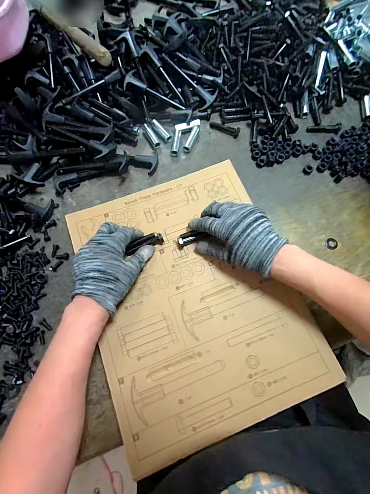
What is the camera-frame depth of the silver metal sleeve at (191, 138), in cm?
47.3
